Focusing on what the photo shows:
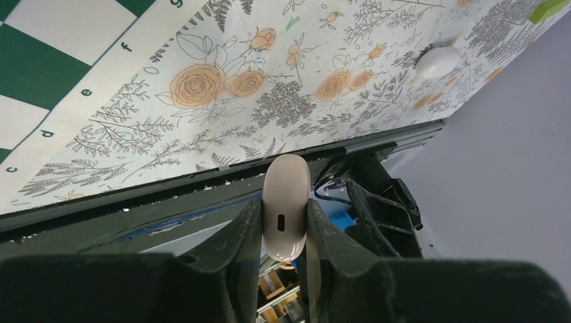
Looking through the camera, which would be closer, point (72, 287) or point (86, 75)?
point (72, 287)

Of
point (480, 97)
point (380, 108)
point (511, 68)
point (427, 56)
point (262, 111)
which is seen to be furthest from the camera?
point (480, 97)

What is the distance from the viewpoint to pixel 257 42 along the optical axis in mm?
200

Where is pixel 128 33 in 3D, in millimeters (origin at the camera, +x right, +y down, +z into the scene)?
(-83, -68, 149)

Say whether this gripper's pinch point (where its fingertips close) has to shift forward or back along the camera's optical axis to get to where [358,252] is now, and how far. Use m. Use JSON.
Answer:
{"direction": "back", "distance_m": 0.072}

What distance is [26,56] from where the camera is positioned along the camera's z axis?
13.4 cm

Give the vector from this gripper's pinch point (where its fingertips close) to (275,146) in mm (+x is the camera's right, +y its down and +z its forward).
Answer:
(-11, -40, 194)

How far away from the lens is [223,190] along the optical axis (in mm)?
368

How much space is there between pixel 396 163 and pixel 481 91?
0.26 meters

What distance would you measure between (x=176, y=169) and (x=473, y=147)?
0.68 meters

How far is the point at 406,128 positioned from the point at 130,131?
0.52 metres

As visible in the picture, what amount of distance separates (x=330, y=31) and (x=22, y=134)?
8.53 inches

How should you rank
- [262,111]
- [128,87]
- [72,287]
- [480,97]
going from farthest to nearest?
1. [480,97]
2. [262,111]
3. [128,87]
4. [72,287]

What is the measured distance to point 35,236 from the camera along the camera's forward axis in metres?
0.24

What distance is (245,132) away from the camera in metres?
0.29

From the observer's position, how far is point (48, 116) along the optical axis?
6.45 inches

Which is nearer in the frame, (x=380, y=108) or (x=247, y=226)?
(x=247, y=226)

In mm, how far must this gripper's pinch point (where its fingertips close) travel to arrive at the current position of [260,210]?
17

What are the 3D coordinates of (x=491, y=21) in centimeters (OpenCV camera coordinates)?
(26.5, -18.5, 37.0)

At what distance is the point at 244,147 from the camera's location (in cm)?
30.7

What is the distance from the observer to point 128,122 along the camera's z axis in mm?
199

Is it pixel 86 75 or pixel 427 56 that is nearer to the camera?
pixel 86 75

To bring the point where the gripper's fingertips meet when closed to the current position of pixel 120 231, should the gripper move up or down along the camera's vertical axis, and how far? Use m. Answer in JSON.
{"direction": "down", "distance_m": 0.055}

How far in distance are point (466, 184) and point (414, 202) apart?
32.4 centimetres

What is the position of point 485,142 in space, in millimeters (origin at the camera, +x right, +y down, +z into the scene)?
(457, -51, 658)

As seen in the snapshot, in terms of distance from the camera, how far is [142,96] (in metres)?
0.19

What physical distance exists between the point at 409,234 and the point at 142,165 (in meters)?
0.23
